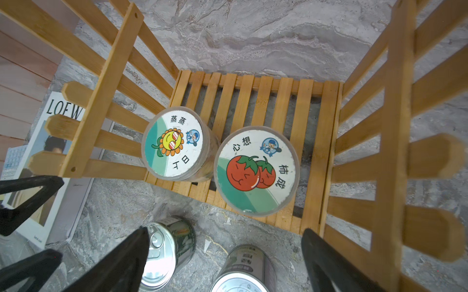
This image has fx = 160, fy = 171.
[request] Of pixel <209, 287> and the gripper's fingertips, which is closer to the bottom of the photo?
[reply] Pixel <209, 287> is closer to the bottom edge than the gripper's fingertips.
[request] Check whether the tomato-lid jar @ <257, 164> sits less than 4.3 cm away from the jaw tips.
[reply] no
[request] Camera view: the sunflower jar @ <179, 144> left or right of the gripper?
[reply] Left, as far as I can tell.
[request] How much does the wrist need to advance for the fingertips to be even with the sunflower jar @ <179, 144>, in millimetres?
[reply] About 105 mm along the axis.
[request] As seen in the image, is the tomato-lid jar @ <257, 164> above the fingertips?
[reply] Yes.
